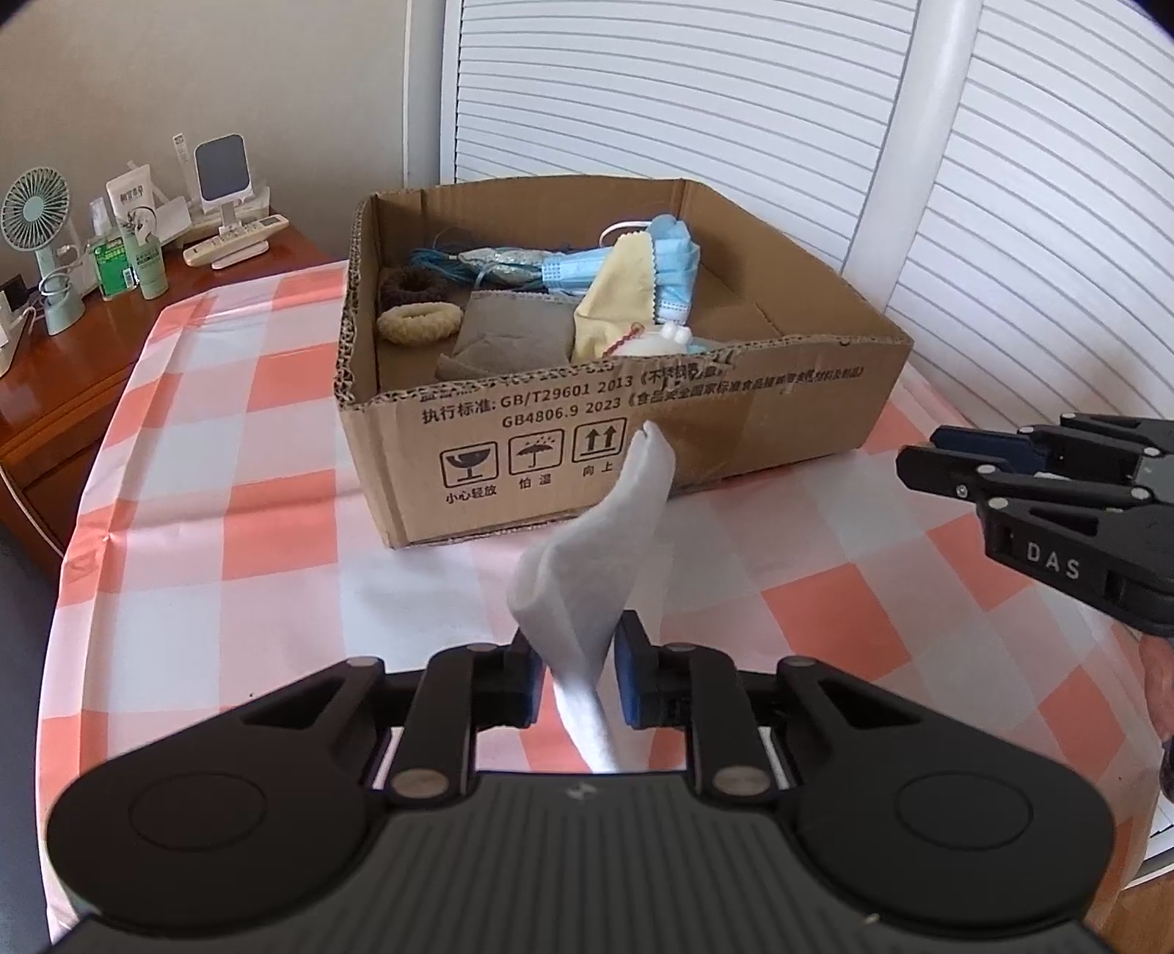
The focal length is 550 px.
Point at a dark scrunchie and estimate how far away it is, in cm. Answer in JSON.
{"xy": [405, 282], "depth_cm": 30.8}
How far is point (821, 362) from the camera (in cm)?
20.5
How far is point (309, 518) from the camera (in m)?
0.21
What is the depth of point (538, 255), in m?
0.31
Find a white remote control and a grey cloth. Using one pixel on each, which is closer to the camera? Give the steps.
White remote control: pixel (242, 236), depth ≈ 48.6 cm
Grey cloth: pixel (511, 332), depth ≈ 25.5 cm
Compare the depths: 25.5 < 48.6
Answer: grey cloth
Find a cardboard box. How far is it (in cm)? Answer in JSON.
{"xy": [454, 459], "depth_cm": 18.1}
